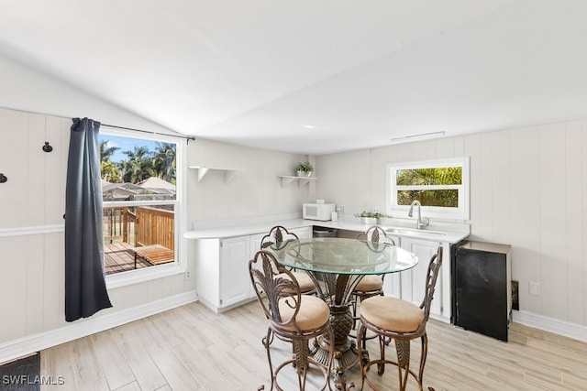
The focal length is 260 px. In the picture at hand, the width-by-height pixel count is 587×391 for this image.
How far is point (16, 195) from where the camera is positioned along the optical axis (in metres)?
2.19

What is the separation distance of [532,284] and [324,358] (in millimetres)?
2361

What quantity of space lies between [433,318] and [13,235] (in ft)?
13.3

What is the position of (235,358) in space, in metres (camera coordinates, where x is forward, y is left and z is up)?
(2.16, 0.48, -1.35)

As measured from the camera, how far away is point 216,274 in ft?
9.59

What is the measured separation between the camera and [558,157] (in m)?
2.56

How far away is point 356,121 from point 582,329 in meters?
2.89

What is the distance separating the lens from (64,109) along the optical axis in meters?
2.38

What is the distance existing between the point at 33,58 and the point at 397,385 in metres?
3.70

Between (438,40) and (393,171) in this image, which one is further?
(393,171)

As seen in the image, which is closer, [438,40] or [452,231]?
[438,40]

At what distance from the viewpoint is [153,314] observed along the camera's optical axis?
9.57 ft

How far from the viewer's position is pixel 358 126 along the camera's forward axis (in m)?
2.72

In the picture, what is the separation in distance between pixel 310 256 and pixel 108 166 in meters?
2.30

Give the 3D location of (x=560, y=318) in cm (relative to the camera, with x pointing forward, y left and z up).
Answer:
(255, -263, -121)

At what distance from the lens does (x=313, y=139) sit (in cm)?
338

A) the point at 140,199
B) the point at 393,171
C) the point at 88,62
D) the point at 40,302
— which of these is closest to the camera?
the point at 88,62

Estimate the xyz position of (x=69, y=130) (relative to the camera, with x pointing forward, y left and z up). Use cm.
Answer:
(242, 209, 61)

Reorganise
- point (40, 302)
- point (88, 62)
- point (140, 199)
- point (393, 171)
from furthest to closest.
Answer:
1. point (393, 171)
2. point (140, 199)
3. point (40, 302)
4. point (88, 62)

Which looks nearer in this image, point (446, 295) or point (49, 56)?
point (49, 56)

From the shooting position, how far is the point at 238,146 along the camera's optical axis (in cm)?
379

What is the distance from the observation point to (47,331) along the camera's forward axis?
7.61ft

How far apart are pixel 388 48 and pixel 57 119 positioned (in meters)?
2.83
